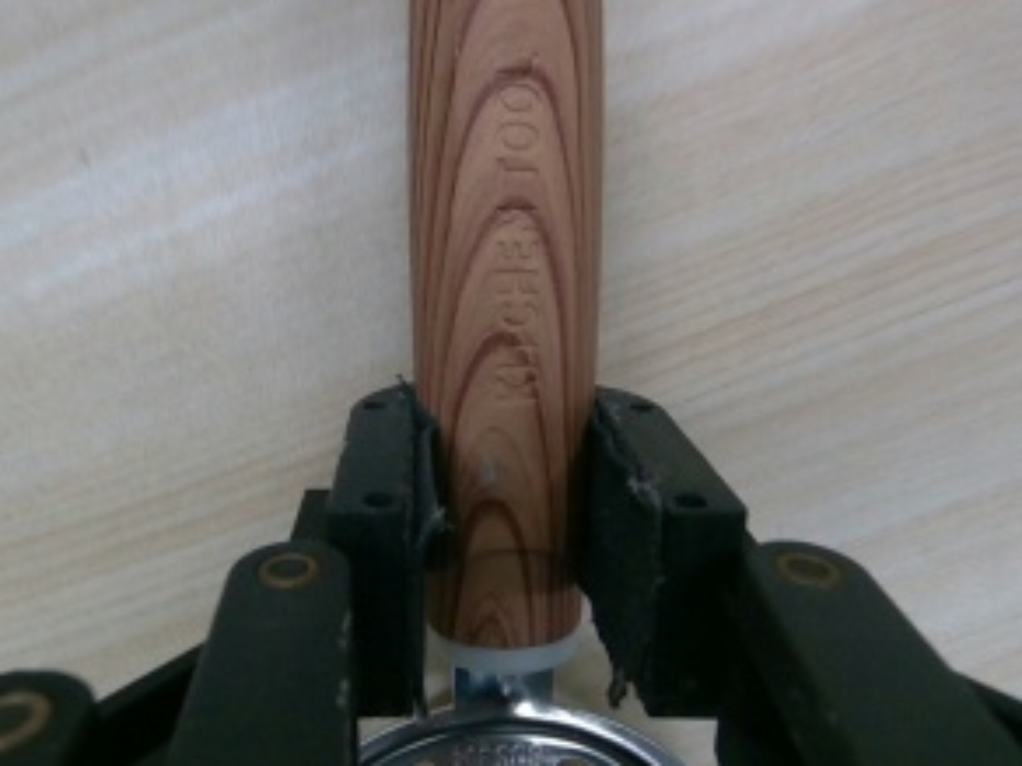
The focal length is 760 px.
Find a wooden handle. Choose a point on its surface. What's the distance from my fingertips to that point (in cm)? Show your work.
Where the fingertips would meet: pixel (506, 446), depth ≈ 11.4 cm
Wooden handle: pixel (505, 29), depth ≈ 8.7 cm
Ahead = object depth - fingertip depth = 8.7 - 11.4 = -2.7 cm
Right of the fingertips ≈ -0.2 cm
Down from the fingertips ≈ -5.0 cm
Straight-line distance = sqrt(ahead^2 + right^2 + down^2) = sqrt((-2.7)^2 + (-0.2)^2 + (-5.0)^2) = 5.7 cm
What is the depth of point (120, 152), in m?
0.13
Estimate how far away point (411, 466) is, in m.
0.09
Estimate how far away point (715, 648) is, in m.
0.08
